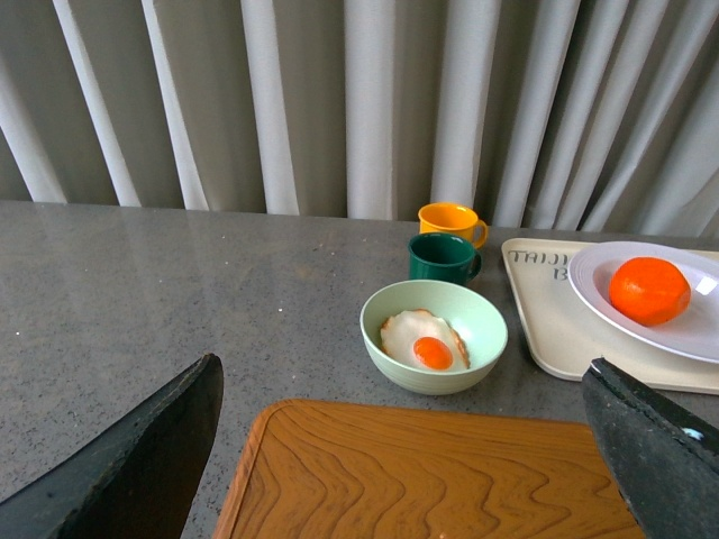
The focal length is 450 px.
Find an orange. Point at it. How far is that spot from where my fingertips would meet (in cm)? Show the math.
Where the fingertips would meet: at (398, 370), depth ≈ 10.2 cm
Orange: at (649, 291), depth ≈ 45.1 cm
Ahead = object depth - fingertip depth = 45.1 - 10.2 = 34.9 cm
Right of the fingertips ≈ 28.7 cm
Down from the fingertips ≈ -0.6 cm
Straight-line distance = √(ahead² + right² + down²) = √(34.9² + 28.7² + (-0.6)²) = 45.2 cm
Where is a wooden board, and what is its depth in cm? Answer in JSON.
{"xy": [328, 468], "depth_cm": 31.9}
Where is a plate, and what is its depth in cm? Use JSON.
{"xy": [690, 336], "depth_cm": 46.4}
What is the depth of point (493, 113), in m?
0.612
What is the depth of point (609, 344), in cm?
45.5
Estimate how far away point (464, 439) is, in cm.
34.3
